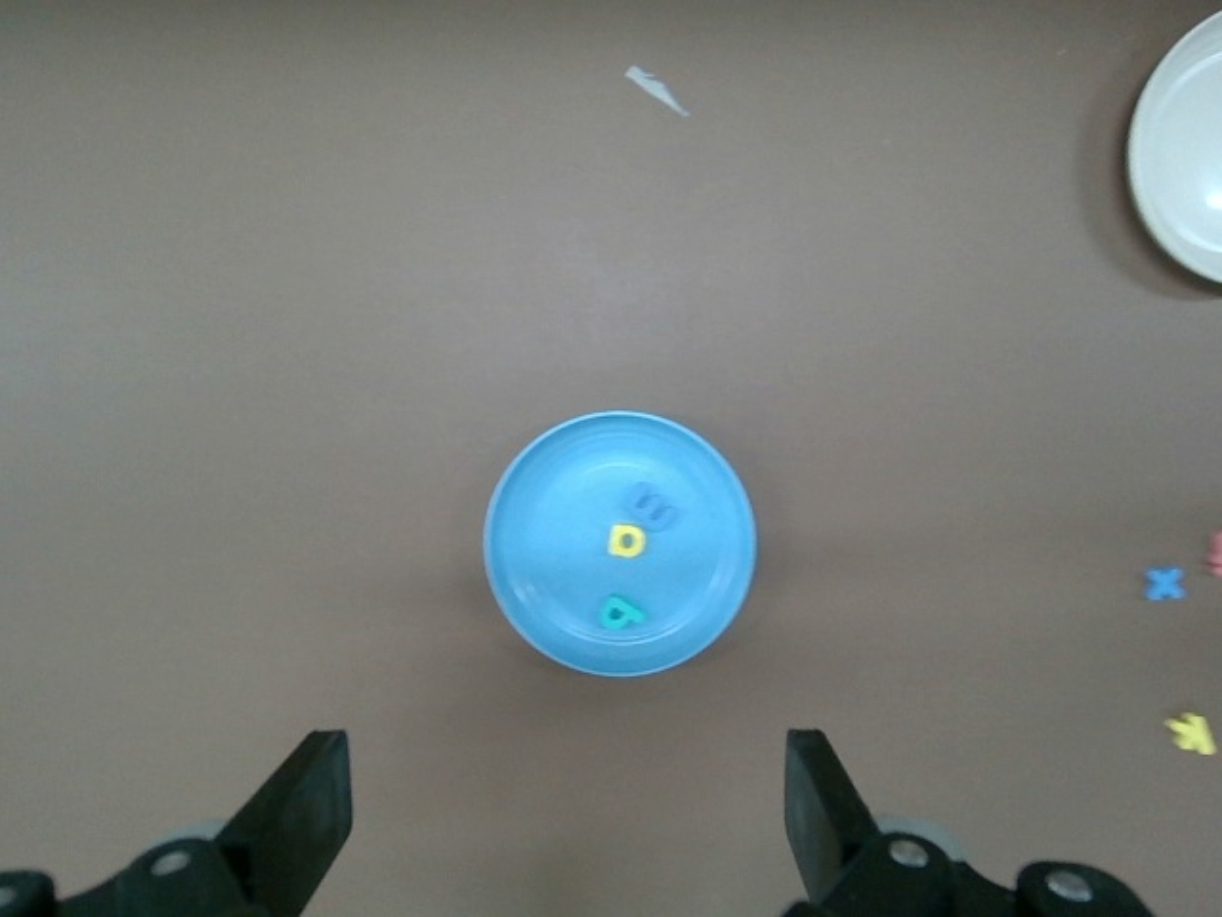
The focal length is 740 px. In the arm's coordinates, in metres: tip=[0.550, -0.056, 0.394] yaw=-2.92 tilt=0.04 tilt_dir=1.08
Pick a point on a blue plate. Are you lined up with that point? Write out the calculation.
Blue plate: pixel (621, 524)
Going straight down, the gripper lands at: (617, 487)
Offset right in the image ~ 0.003 m
Offset up in the image ~ -0.028 m
Image right, in the arm's axes = (cos(yaw), sin(yaw)) = (cos(-2.92), sin(-2.92)) = (-0.976, -0.220)
Image up, in the arm's axes = (-sin(yaw), cos(yaw)) = (0.220, -0.976)
Move = offset right * image right + offset up * image up = 0.003 * (-0.976, -0.220) + (-0.028) * (0.220, -0.976) = (-0.009, 0.027) m
New position = tip + move = (0.550, -0.056) + (-0.009, 0.027) = (0.541, -0.029) m
Distance to move = sqrt((-0.009)**2 + 0.027**2) = 0.028 m
Lined up (within 0.02 m)? 0.028 >= 0.02, so no
